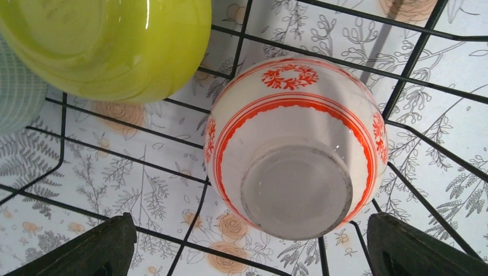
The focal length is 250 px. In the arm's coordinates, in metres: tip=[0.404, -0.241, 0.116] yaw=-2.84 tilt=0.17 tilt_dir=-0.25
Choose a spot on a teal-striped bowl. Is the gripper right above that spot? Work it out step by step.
Teal-striped bowl: pixel (22, 86)
Going straight down, the gripper lands at: (252, 214)
Offset right in the picture ≈ -0.167 m
Offset up in the picture ≈ 0.042 m
Picture right, in the arm's axes = (cos(yaw), sin(yaw)) = (cos(-2.84), sin(-2.84)) = (-0.955, -0.297)
Picture up, in the arm's axes = (-sin(yaw), cos(yaw)) = (0.297, -0.955)
Move = offset right · picture right + offset up · picture up = -0.167 · (-0.955, -0.297) + 0.042 · (0.297, -0.955) = (0.172, 0.009) m
Goal = tip + move = (0.404, -0.241) + (0.172, 0.009) = (0.576, -0.232) m
Length of the move = √(0.172² + 0.009²) = 0.172 m
Lined up (within 0.02 m)? 0.172 ≥ 0.02, so no
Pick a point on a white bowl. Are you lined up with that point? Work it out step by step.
White bowl: pixel (295, 149)
Going straight down, the gripper lands at: (252, 214)
Offset right in the picture ≈ 0.016 m
Offset up in the picture ≈ 0.028 m
Picture right, in the arm's axes = (cos(yaw), sin(yaw)) = (cos(-2.84), sin(-2.84)) = (-0.955, -0.297)
Picture up, in the arm's axes = (-sin(yaw), cos(yaw)) = (0.297, -0.955)
Move = offset right · picture right + offset up · picture up = 0.016 · (-0.955, -0.297) + 0.028 · (0.297, -0.955) = (-0.007, -0.031) m
Goal = tip + move = (0.404, -0.241) + (-0.007, -0.031) = (0.397, -0.272) m
Length of the move = √((-0.007)² + (-0.031)²) = 0.032 m
Lined up (within 0.02 m)? 0.032 ≥ 0.02, so no
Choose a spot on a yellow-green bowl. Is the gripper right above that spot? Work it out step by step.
Yellow-green bowl: pixel (115, 50)
Going straight down, the gripper lands at: (252, 214)
Offset right in the picture ≈ -0.066 m
Offset up in the picture ≈ 0.065 m
Picture right, in the arm's axes = (cos(yaw), sin(yaw)) = (cos(-2.84), sin(-2.84)) = (-0.955, -0.297)
Picture up, in the arm's axes = (-sin(yaw), cos(yaw)) = (0.297, -0.955)
Move = offset right · picture right + offset up · picture up = -0.066 · (-0.955, -0.297) + 0.065 · (0.297, -0.955) = (0.082, -0.042) m
Goal = tip + move = (0.404, -0.241) + (0.082, -0.042) = (0.486, -0.283) m
Length of the move = √(0.082² + (-0.042)²) = 0.092 m
Lined up (within 0.02 m)? 0.092 ≥ 0.02, so no
